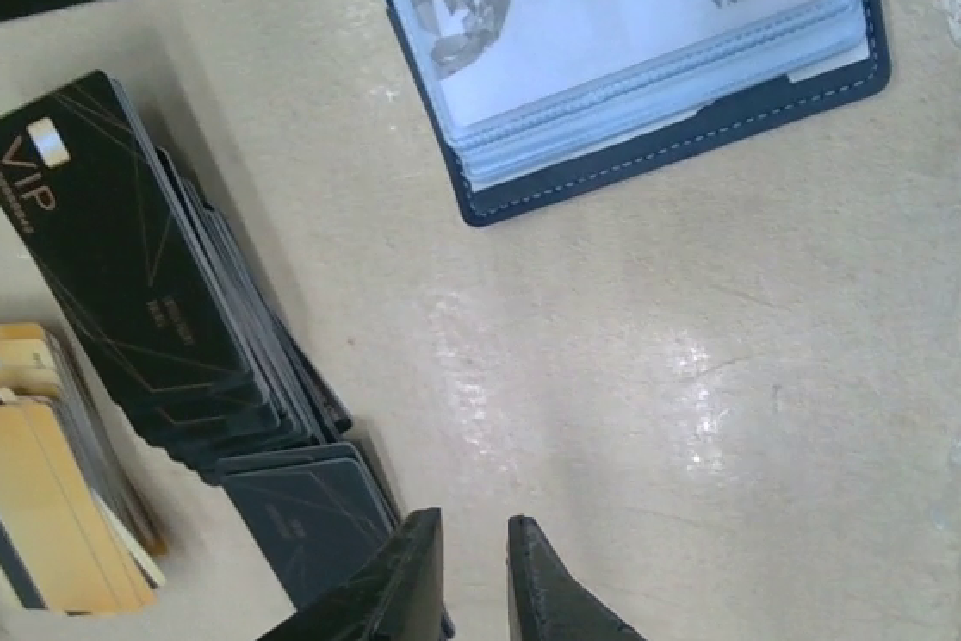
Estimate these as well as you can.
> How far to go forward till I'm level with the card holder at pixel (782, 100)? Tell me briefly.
8.1 cm.
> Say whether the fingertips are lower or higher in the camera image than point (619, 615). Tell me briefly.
The fingertips are higher in the camera image.
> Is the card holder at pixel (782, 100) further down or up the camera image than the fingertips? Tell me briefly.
In the camera image, the card holder at pixel (782, 100) appears further up.
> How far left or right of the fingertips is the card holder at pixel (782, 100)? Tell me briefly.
Something like 6.9 cm to the right.
